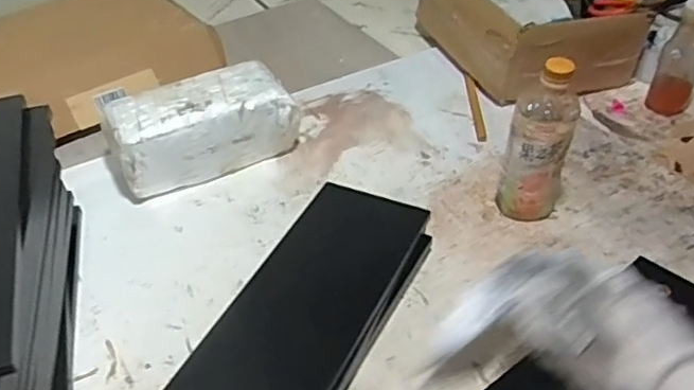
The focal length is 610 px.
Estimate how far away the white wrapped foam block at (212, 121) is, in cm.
83.5
